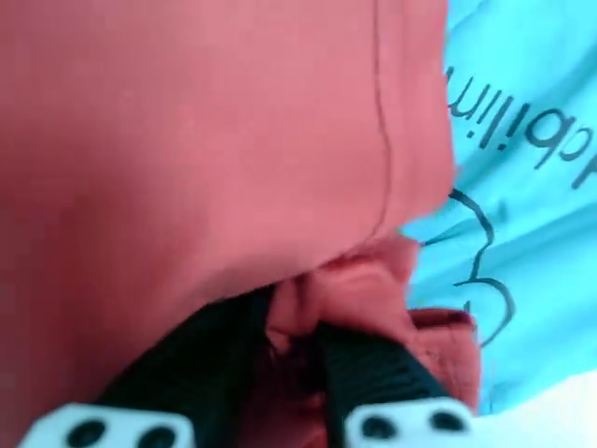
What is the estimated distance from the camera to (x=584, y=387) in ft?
0.570

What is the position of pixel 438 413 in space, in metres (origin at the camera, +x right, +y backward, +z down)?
(0.025, -0.075, 0.033)

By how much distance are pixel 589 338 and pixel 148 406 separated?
0.541 ft

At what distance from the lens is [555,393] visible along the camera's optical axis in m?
0.176

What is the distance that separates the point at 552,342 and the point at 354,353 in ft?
0.378

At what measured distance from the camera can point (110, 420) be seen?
72 millimetres

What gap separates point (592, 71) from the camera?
0.429 feet

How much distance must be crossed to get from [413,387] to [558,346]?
0.388 ft

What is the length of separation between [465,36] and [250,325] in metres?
0.109

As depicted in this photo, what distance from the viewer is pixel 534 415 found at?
0.593ft

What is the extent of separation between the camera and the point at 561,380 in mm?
173

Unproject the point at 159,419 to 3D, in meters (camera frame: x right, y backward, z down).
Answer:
(-0.024, -0.073, 0.034)

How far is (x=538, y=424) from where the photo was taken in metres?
0.182

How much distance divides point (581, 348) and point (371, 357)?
0.400 ft

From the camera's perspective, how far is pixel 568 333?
16.4cm

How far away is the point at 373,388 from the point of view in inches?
3.23

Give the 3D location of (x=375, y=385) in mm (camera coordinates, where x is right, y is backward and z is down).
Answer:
(15, -83, 32)
